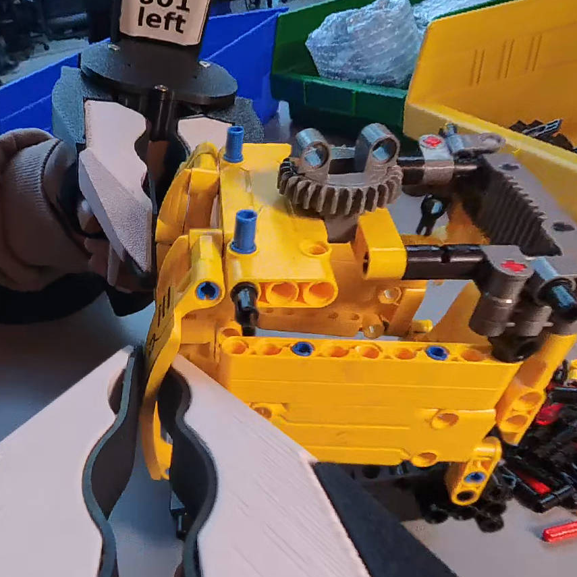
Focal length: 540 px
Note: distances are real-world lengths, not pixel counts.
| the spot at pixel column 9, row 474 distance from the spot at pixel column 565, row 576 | 193 mm |
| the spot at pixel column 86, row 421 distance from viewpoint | 95 mm |
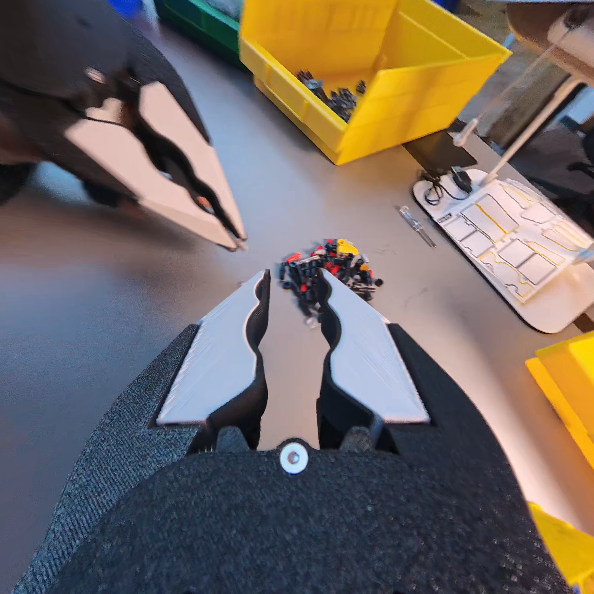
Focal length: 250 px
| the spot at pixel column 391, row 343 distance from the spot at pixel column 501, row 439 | 195 mm |
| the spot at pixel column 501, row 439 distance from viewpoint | 196 mm |
